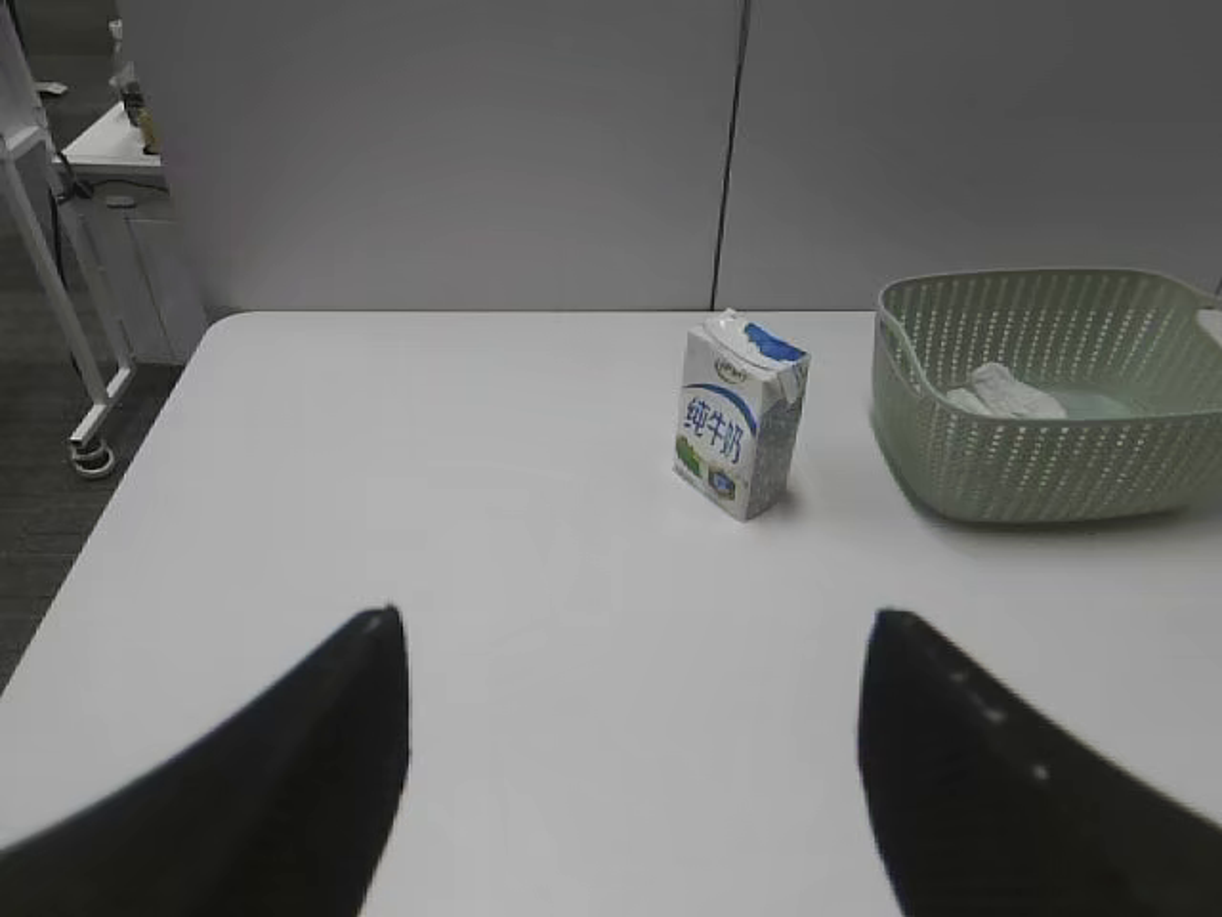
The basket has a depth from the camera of 63.5 cm.
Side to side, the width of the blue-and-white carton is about 7.1 cm.
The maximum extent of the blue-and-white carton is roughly 11.3 cm.
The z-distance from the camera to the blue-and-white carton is 50.7 cm.
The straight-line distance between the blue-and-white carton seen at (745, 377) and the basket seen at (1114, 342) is 29.6 cm.
